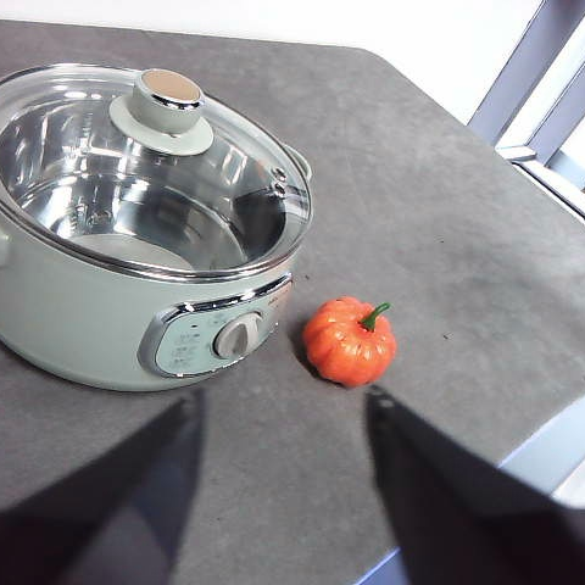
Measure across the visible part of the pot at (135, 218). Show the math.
Real size ≈ 21.4 cm
Edge pixels: (24, 356), (201, 92)
Size in the image = sqrt((201 - 24)^2 + (356 - 92)^2) = 318 px
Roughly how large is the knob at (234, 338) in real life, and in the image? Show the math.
Real size ≈ 3.3 cm
Edge pixels: (214, 349), (257, 327)
Size in the image = sqrt((257 - 214)^2 + (349 - 327)^2) = 48 px
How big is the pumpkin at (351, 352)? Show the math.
Real size ≈ 8.0 cm
Edge pixels: (341, 297), (358, 385)
Size in the image = sqrt((358 - 341)^2 + (385 - 297)^2) = 90 px
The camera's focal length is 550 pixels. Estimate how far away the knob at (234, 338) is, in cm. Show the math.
Depth = focal length * real size / size in the image = 550 * 3.3 / 48 = 37.8 cm
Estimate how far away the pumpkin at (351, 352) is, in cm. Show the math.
Depth = focal length * real size / size in the image = 550 * 8.0 / 90 = 48.9 cm
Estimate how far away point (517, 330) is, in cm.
65.6
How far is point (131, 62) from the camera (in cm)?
77.4
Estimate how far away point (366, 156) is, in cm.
83.5
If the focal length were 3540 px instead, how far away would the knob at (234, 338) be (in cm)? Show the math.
Depth = focal length * real size / size in the image = 3540 * 3.3 / 48 = 243.4 cm
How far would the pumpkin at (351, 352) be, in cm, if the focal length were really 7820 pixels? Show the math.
Depth = focal length * real size / size in the image = 7820 * 8.0 / 90 = 695.1 cm
